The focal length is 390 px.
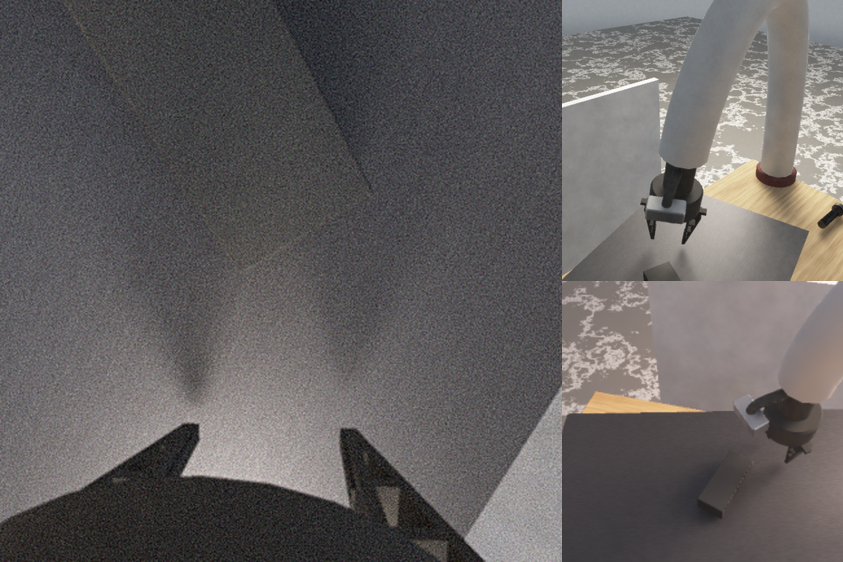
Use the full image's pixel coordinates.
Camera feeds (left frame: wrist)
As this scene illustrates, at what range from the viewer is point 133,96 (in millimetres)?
95

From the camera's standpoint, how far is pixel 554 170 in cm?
13.2

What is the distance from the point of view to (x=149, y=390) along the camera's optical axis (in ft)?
0.442

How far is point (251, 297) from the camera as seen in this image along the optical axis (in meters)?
0.132

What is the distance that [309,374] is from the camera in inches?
5.46

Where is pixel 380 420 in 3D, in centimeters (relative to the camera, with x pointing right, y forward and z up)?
(3.8, 14.5, -5.3)

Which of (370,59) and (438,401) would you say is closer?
(370,59)

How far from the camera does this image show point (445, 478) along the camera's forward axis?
0.500ft

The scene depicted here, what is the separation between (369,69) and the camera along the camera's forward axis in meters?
0.121

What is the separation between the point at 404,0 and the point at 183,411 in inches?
5.90

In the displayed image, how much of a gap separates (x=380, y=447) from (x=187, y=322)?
0.087 m

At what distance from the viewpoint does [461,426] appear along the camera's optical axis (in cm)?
14.8

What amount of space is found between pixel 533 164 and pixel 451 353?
2.83 inches

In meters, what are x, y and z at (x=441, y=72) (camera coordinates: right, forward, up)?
(0.051, 0.123, 0.065)

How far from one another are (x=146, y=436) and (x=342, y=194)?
10.6cm
